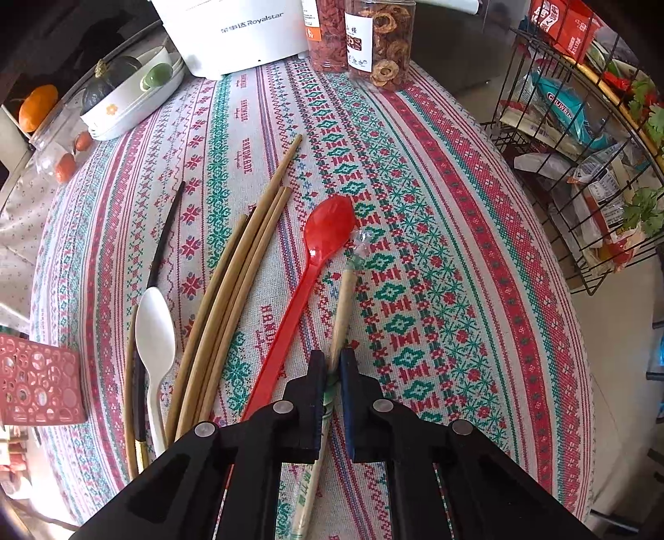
Any idea how far the point at (362, 104) is from the point at (352, 153) (cm)? Number only.
Answer:
7
Give me the depth of the point at (362, 104). (in cm) Number only.
Answer:
17
How far is the point at (261, 357) from me, looking through this camera (cm)? Number only.
Answer:
13
